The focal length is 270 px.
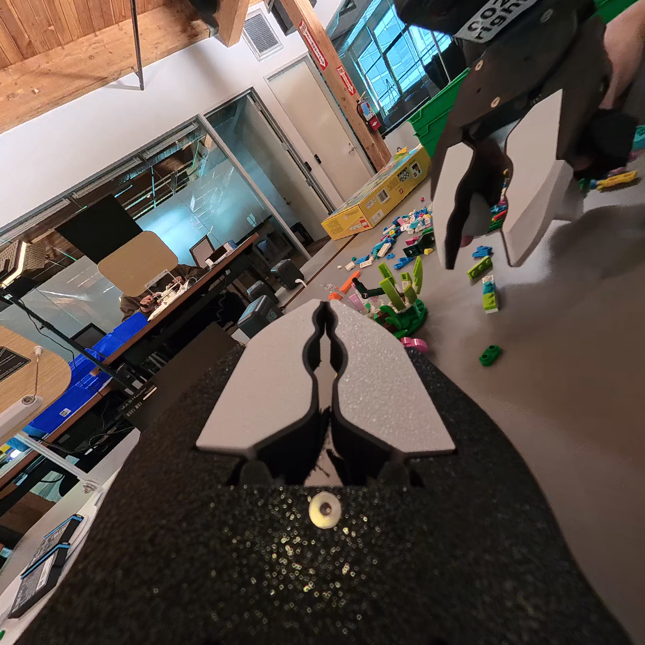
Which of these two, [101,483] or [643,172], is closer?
[643,172]

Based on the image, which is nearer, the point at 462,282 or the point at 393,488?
the point at 393,488

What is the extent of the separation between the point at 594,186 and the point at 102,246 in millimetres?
1766

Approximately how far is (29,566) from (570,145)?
0.626 m

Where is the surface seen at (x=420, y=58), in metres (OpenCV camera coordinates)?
(1.585, -4.257, 4.365)

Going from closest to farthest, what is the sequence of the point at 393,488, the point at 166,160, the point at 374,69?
the point at 393,488
the point at 166,160
the point at 374,69

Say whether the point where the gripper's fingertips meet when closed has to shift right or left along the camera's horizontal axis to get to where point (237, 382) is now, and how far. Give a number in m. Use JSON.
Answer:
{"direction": "left", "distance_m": 0.026}

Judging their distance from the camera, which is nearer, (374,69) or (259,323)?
(259,323)

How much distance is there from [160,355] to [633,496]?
2.110 metres

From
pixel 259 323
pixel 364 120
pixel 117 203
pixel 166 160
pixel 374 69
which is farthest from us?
pixel 374 69

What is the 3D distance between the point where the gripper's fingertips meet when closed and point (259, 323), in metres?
0.311

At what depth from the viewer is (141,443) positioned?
64 millimetres

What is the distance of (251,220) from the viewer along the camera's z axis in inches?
160.52

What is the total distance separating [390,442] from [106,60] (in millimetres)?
4771

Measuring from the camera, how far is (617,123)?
0.143m

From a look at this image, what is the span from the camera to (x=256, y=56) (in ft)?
12.629

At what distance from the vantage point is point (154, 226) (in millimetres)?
3469

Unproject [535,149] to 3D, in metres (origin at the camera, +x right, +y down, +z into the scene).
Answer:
(0.120, -0.097, 0.152)

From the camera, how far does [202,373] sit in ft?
1.930

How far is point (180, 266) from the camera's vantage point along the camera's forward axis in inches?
91.00

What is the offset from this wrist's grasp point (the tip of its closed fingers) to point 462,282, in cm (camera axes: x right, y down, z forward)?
(12.9, -2.8, 10.8)

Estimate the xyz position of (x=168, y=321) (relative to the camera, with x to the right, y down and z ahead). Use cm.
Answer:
(-93.8, -0.3, 164.5)

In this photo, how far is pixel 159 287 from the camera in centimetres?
164.6

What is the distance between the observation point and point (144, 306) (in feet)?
5.359

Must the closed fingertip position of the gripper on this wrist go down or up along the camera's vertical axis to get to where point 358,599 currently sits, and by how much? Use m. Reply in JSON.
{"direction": "down", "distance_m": 0.050}

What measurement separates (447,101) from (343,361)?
1.739ft

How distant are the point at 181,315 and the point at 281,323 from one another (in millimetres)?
1804
